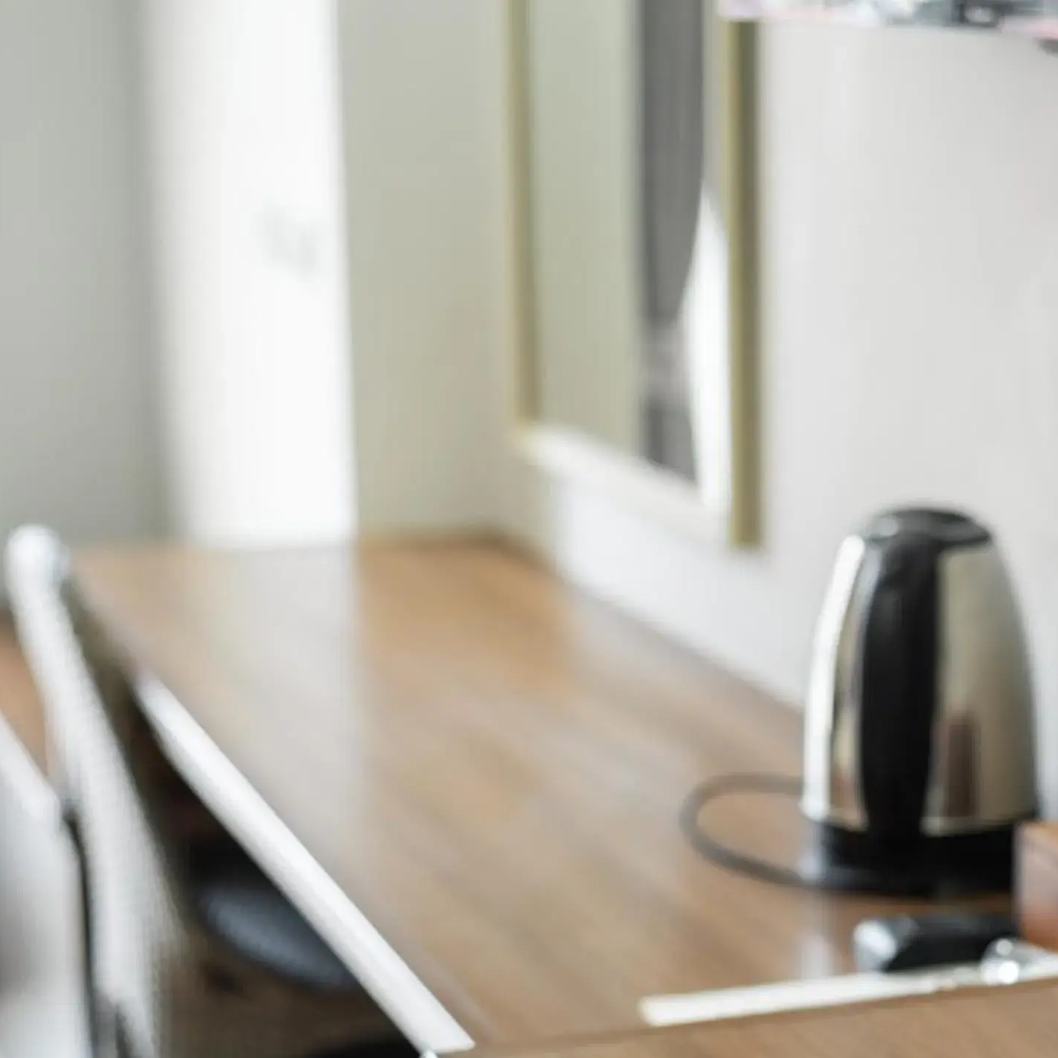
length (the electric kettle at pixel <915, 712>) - 0.7 feet.
